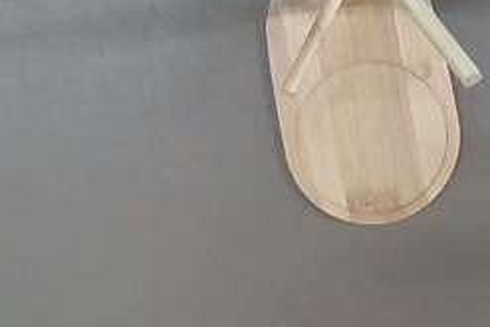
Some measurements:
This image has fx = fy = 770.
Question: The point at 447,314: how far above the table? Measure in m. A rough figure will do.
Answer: 0.00 m

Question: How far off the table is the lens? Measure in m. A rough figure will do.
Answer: 0.61 m

